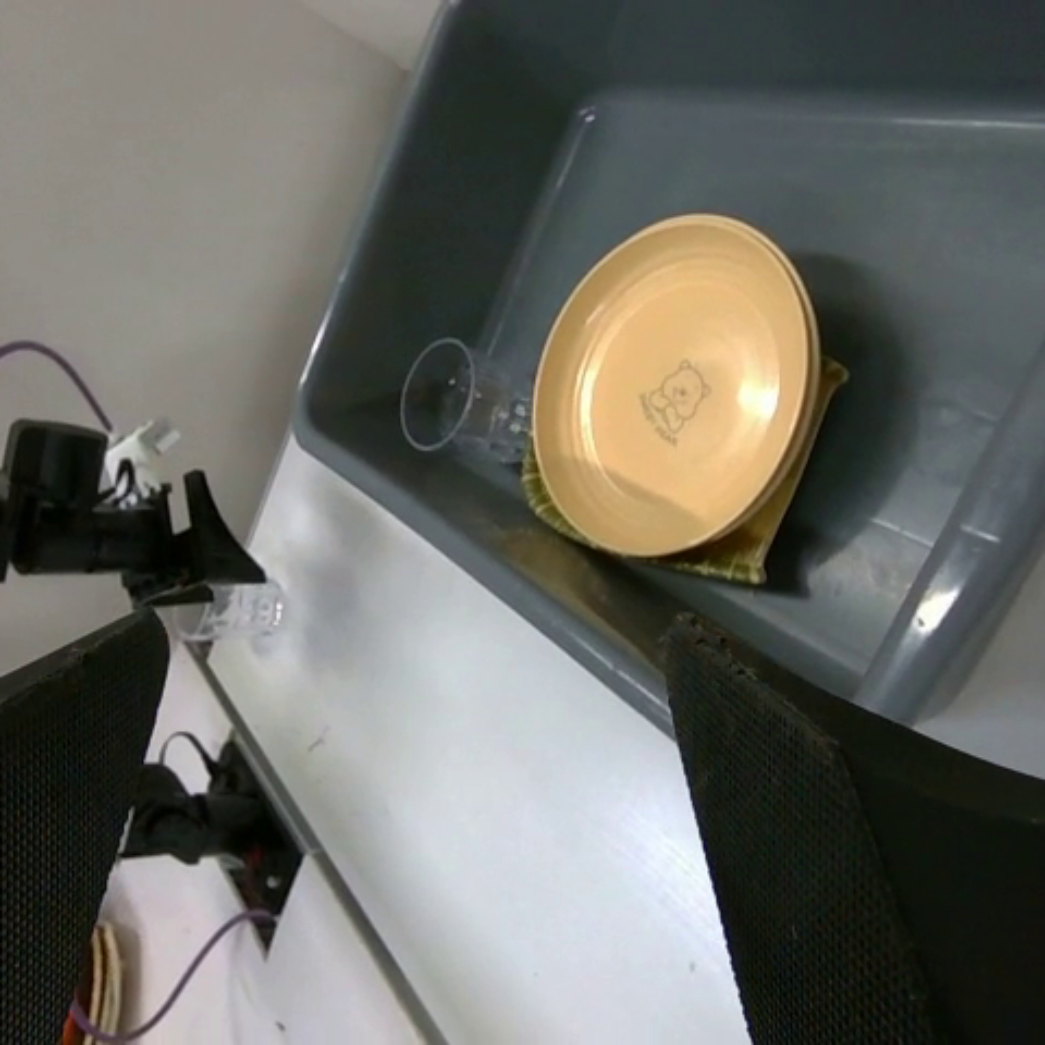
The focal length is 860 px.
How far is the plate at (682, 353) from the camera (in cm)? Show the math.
True size ≈ 19.7 cm
Edge pixels: (599, 542), (754, 230)
Size in the image = sqrt((754 - 599)^2 + (542 - 230)^2) = 348 px
Distance from the camera = focal length * true size / size in the image = 860 * 19.7 / 348 = 48.7 cm
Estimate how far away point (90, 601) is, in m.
1.005
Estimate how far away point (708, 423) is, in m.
0.495
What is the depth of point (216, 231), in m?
0.908
